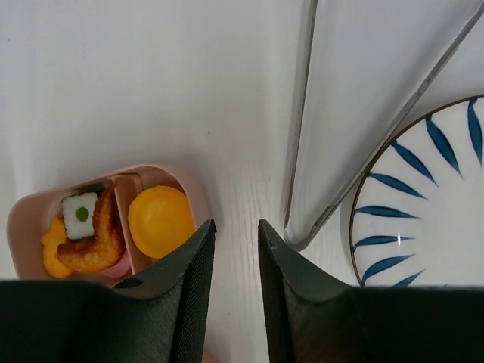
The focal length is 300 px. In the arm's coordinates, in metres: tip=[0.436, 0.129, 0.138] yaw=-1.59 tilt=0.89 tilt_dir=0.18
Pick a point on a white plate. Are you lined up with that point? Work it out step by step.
White plate: pixel (417, 227)
Going straight down, the gripper lands at: (266, 205)
Offset right in the image ≈ 0.119 m
Offset up in the image ≈ -0.014 m
Image right, in the arm's axes = (cos(yaw), sin(yaw)) = (cos(-1.59), sin(-1.59)) = (-0.019, -1.000)
Image up, in the arm's axes = (-sin(yaw), cos(yaw)) = (1.000, -0.019)
Move = offset right × image right + offset up × image up = 0.119 × (-0.019, -1.000) + (-0.014) × (1.000, -0.019) = (-0.016, -0.119) m
Target = tip + move = (0.436, 0.129) + (-0.016, -0.119) = (0.420, 0.010) m
Length of the move = √((-0.016)² + (-0.119)²) = 0.120 m
Lined up (within 0.02 m)? 0.120 ≥ 0.02, so no
